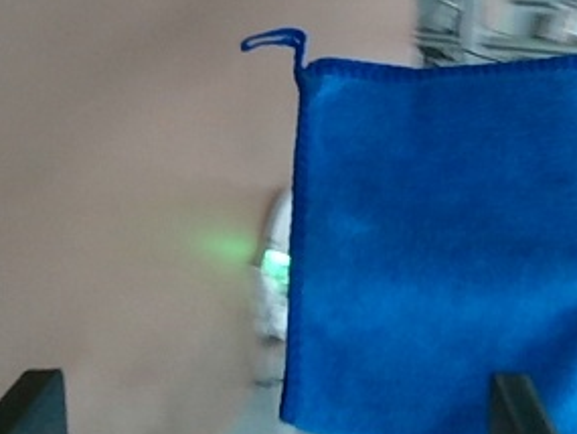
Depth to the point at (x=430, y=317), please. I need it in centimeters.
27.1 cm

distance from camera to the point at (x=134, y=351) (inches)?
35.1 in

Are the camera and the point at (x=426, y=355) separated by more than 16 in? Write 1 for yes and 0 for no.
0

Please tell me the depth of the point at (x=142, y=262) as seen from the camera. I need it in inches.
34.4 in

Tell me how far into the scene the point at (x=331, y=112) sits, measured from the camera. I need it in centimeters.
28.3 cm

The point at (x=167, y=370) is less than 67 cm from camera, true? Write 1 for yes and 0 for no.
0

